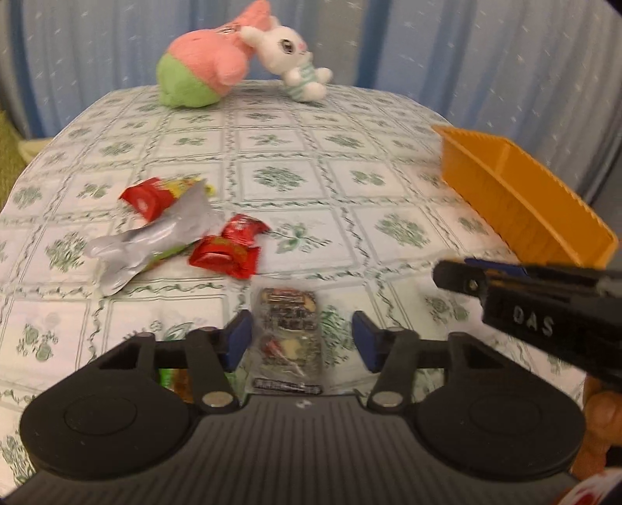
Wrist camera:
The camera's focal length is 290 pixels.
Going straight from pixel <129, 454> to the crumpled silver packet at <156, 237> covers 16.5 cm.
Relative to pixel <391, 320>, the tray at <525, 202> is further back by 3.1 cm.
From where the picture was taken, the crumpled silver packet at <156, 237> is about 18.1 cm away.
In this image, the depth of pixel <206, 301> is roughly 17.7 cm.
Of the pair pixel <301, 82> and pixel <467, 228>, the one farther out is pixel <301, 82>.
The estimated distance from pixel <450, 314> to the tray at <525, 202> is 14.0 cm.
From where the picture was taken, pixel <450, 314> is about 19.3 cm away.
